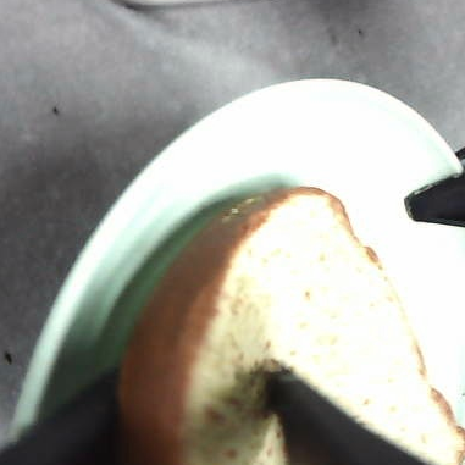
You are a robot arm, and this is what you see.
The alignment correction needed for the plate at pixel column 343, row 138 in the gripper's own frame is 1.8 inches right and 1.9 inches up.
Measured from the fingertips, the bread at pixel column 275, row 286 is 1.1 inches away.
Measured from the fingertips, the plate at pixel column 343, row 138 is 3.7 inches away.
